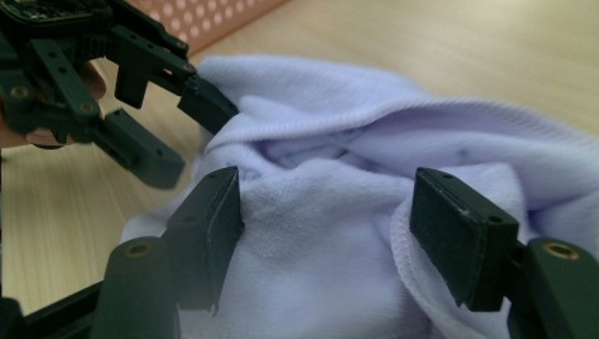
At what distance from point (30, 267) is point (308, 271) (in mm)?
214

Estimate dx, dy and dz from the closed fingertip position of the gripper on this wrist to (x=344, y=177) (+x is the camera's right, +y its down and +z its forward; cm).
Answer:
(0.8, -0.3, 0.3)

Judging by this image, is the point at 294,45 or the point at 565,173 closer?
the point at 565,173

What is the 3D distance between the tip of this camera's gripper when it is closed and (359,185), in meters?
0.013

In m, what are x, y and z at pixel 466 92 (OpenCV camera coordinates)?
(0.124, -0.057, 0.226)

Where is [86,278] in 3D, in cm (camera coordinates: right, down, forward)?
(-13.6, 7.1, 19.6)

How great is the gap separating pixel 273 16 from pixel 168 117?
0.185 metres

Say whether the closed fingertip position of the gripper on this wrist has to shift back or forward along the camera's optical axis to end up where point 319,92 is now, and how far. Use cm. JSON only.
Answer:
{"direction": "forward", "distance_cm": 5.7}

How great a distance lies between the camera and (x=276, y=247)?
117 mm

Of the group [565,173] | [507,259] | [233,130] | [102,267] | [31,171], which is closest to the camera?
[507,259]

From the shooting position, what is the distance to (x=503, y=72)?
9.10 inches

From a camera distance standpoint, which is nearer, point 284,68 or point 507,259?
point 507,259

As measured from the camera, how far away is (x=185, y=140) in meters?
0.260

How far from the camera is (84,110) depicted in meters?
0.133

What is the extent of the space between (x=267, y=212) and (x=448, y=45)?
24.0 centimetres

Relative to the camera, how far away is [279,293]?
4.39 inches

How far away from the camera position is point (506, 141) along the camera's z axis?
121 mm

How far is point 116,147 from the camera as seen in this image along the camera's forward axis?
0.456 ft

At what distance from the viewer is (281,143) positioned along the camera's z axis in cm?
15.5

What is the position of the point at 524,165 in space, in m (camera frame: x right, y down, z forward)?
(0.086, -0.001, 0.116)

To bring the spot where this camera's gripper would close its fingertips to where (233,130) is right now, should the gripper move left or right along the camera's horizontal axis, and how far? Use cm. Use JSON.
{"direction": "left", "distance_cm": 4.1}

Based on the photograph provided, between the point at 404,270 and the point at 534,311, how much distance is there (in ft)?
0.118

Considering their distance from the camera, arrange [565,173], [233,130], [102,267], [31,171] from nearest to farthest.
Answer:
[565,173]
[233,130]
[102,267]
[31,171]

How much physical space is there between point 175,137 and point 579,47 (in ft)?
1.072

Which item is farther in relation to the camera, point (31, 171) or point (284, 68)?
point (31, 171)

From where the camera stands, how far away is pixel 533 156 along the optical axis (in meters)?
0.113

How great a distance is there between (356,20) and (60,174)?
1.051ft
